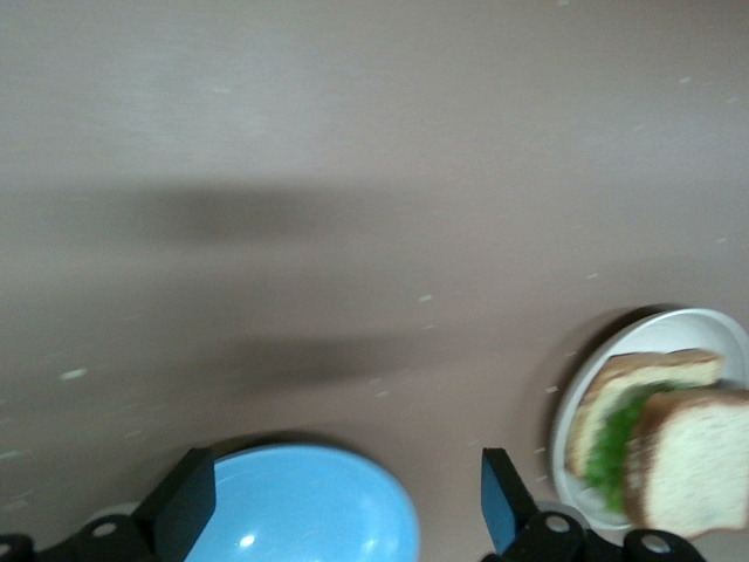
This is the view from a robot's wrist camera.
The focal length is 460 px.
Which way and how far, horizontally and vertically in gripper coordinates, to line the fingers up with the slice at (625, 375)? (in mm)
200 mm right, 22 mm down.

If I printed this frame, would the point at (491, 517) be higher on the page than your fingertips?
No.

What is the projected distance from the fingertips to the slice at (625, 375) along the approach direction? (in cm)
Approximately 18.1 cm.

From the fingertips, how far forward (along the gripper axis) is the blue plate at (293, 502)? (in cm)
Approximately 13.4 cm.

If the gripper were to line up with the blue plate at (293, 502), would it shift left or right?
Left.

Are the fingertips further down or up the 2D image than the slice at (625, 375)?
Down.

